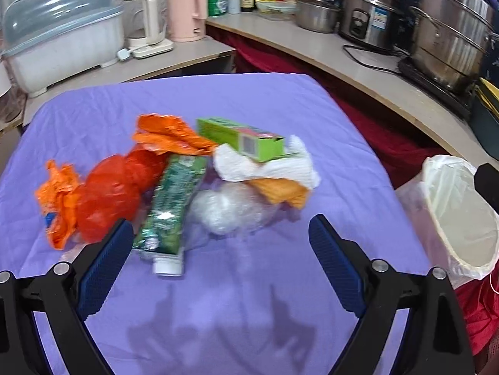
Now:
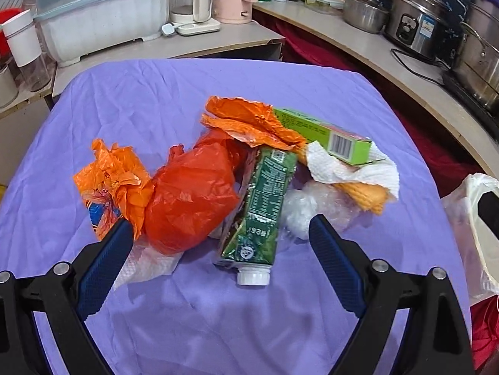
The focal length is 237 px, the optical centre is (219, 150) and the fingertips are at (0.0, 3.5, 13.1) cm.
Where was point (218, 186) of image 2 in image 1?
[114, 187]
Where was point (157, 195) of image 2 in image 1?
[79, 198]
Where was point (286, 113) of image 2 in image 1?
[208, 122]
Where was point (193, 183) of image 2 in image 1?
[98, 186]
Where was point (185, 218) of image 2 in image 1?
[96, 214]
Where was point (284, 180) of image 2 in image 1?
[191, 181]
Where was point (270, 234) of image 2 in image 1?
[174, 228]
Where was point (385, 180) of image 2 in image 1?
[291, 173]
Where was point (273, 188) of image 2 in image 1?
[179, 188]
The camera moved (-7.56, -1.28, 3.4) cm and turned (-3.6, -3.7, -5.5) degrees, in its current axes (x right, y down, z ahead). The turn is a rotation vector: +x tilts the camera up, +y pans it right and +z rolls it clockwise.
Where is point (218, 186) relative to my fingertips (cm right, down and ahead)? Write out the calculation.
Match in image 1: (114, 187)
Lens distortion: too large to triangulate
Depth by eye ≈ 15.4 cm
Right of the camera = (x − centre x) × depth / focal length = (218 − 219) × 15.4 / 237 = -0.1 cm
Down from the camera = (y − centre y) × depth / focal length = (186 − 150) × 15.4 / 237 = 2.3 cm
Offset = (right, down, depth) − fingertips = (-0.1, 2.3, 15.4) − (0.0, 3.5, 13.1) = (-0.1, -1.2, 2.3) cm
Between the fingers? no
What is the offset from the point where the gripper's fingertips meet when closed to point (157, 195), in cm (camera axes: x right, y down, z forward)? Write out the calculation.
Match in image 1: (79, 198)
Lens distortion: too large to triangulate
Depth by eye ≈ 16.4 cm
Right of the camera ≈ -4.5 cm
Down from the camera ≈ 3.2 cm
Offset = (right, down, depth) − fingertips = (-4.5, 3.2, 16.4) − (0.0, 3.5, 13.1) = (-4.5, -0.3, 3.3) cm
Between the fingers? no
